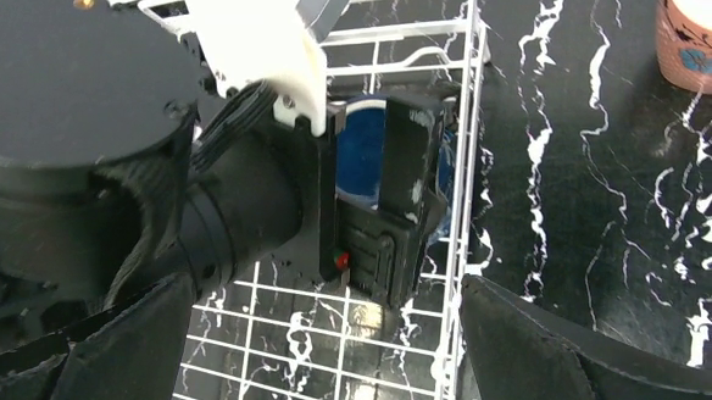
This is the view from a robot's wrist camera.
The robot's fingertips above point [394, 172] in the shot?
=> No.
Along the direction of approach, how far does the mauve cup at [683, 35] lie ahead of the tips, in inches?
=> Roughly 6.4 inches.
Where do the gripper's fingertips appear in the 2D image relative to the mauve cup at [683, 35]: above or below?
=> The gripper's fingertips appear below the mauve cup at [683, 35] in the 2D image.
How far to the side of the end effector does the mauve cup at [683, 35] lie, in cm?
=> Best guess: 19.7 centimetres right.
